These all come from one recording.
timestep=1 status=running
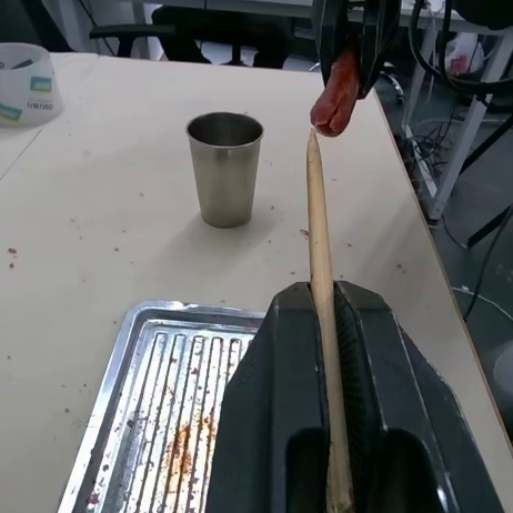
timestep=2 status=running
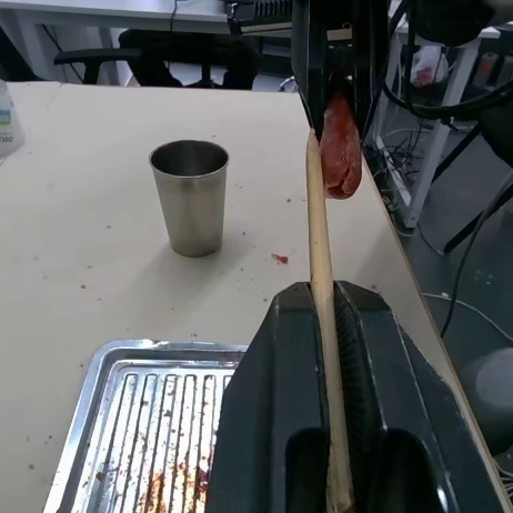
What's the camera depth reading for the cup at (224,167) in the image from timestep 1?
0.34 m, roughly.

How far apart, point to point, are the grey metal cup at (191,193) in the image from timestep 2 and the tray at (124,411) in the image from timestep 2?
Looks like 0.16 m.

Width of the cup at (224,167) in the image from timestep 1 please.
0.05 m

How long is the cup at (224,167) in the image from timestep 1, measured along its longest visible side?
close to 0.10 m

